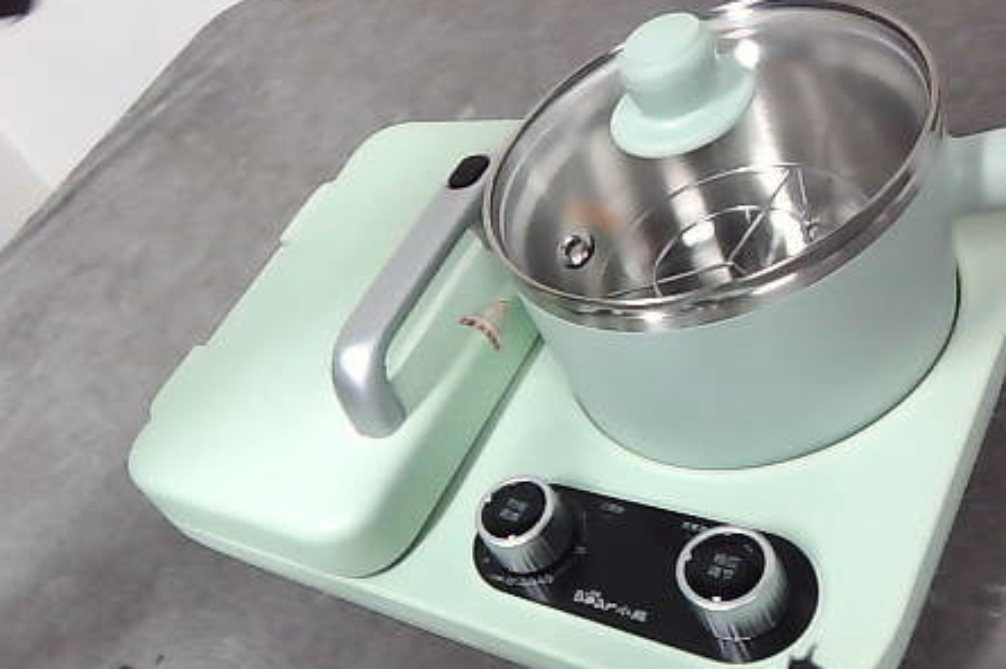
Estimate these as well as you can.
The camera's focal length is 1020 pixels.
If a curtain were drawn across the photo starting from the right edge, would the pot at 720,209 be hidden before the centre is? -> Yes.
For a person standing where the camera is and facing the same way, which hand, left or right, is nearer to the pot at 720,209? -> Right.
